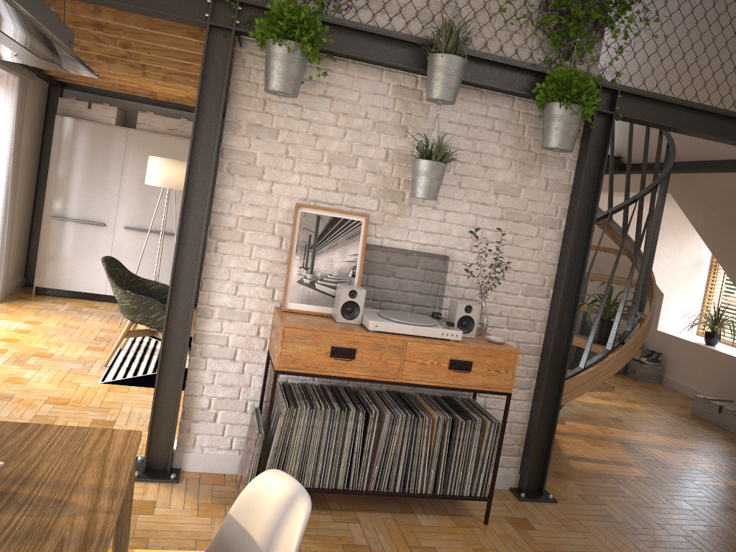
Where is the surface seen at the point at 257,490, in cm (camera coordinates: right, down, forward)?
(-31, 67, 177)

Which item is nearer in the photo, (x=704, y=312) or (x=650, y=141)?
(x=650, y=141)

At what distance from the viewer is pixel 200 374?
3.45 metres

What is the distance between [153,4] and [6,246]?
428 centimetres

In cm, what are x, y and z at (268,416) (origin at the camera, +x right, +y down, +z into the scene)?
(-48, 81, 309)

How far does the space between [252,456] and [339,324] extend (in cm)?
77

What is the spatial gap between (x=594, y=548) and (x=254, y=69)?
3096 mm

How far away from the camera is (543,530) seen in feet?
11.4

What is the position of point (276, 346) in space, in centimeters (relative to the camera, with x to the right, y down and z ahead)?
(-45, 48, 315)

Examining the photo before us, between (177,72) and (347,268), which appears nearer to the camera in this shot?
(347,268)

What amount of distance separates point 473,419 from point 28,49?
2.67m

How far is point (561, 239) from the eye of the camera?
12.7ft

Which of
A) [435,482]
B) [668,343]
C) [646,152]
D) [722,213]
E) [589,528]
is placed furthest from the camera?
[668,343]

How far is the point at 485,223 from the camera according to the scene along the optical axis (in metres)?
3.73

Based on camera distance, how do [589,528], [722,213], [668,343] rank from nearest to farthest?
[589,528]
[722,213]
[668,343]

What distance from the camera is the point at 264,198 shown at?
3425 millimetres

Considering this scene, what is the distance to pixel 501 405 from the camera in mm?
3878

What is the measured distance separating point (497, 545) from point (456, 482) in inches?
14.0

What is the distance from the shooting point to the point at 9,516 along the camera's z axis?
1453 mm

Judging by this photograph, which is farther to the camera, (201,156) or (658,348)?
(658,348)

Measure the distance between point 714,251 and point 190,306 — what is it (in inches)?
213

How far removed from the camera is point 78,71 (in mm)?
1796

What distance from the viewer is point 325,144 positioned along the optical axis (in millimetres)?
3469
